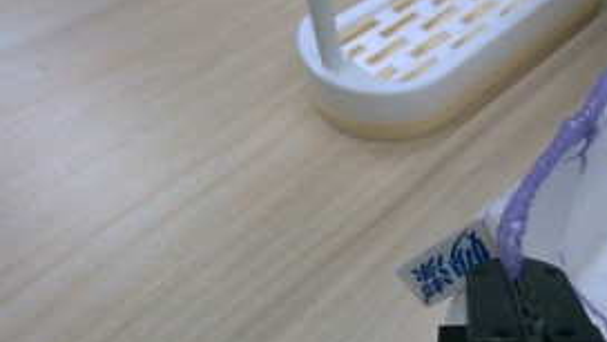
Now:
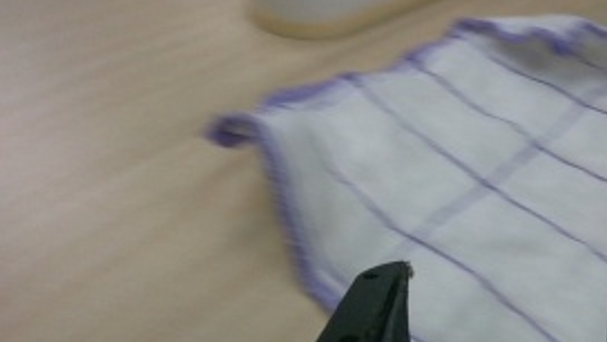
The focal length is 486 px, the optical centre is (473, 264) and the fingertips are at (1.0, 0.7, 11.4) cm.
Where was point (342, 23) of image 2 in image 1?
[440, 115]
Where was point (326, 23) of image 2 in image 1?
[422, 119]
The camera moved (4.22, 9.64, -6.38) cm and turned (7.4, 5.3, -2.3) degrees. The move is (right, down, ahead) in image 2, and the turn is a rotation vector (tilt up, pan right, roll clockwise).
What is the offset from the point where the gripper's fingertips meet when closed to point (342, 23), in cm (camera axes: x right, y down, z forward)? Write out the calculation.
Same point in image 1: (440, 115)
Lens distortion: small
Corrected for the turn = (440, 115) rotated by (-7.4, -5.3, 2.3) degrees = (401, 178)
Disparity in y = 178 - 23 = 155 px
Pixels from centre = 178 - 264 = -86 px
Depth = (focal length · move down - pixels from centre · move ahead) / disparity = (486 · 9.64 - (-86) · (-6.38)) / 155 = (4685.04 - 548.68) / 155 = 4136.36 / 155 = 26.7 cm
Right of the camera = (x - centre x) · depth / focal length = (342 - 473) · 26.7 / 486 = -7.2 cm
Down from the camera = (y - centre y) · depth / focal length = (23 - 264) · 26.7 / 486 = -13.2 cm
Offset = (right, down, depth) - fingertips = (-7.2, -13.2, 26.7) - (1.0, 0.7, 11.4) = (-8.2, -13.9, 15.3) cm
Between the fingers? no
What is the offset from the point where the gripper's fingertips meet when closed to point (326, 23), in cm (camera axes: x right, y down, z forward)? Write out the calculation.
Same point in image 1: (422, 119)
Lens distortion: small
Corrected for the turn = (422, 119) rotated by (-7.4, -5.3, 2.3) degrees = (383, 181)
Disparity in y = 181 - 23 = 158 px
Pixels from centre = 181 - 264 = -83 px
Depth = (focal length · move down - pixels from centre · move ahead) / disparity = (486 · 9.64 - (-83) · (-6.38)) / 158 = (4685.04 - 529.54) / 158 = 4155.5 / 158 = 26.3 cm
Right of the camera = (x - centre x) · depth / focal length = (326 - 473) · 26.3 / 486 = -8.0 cm
Down from the camera = (y - centre y) · depth / focal length = (23 - 264) · 26.3 / 486 = -13.0 cm
Offset = (right, down, depth) - fingertips = (-8.0, -13.0, 26.3) - (1.0, 0.7, 11.4) = (-9.0, -13.7, 14.9) cm
Between the fingers? no
